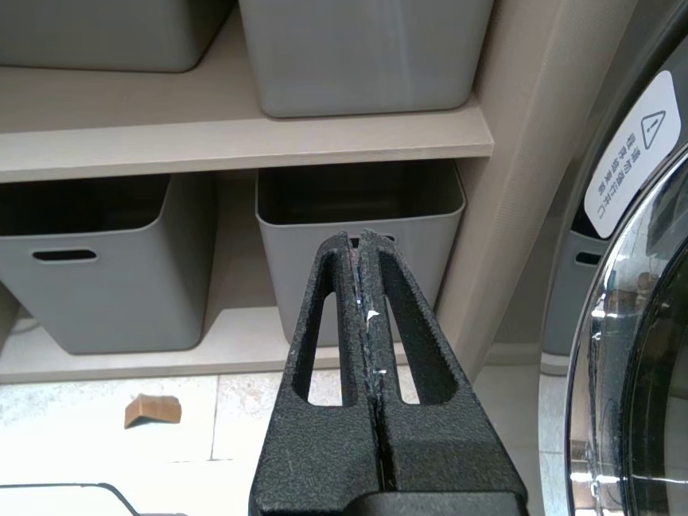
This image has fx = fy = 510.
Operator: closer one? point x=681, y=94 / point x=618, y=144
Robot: Point x=681, y=94.
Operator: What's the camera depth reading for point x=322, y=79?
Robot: 20.4 inches.
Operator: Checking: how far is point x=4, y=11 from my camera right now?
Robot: 22.5 inches.
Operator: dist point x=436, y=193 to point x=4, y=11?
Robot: 22.5 inches.
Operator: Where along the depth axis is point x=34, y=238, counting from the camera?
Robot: 23.5 inches.
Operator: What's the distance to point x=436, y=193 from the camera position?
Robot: 28.1 inches.
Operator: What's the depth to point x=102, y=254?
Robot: 24.7 inches.
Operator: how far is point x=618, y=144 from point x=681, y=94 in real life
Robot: 2.0 inches.
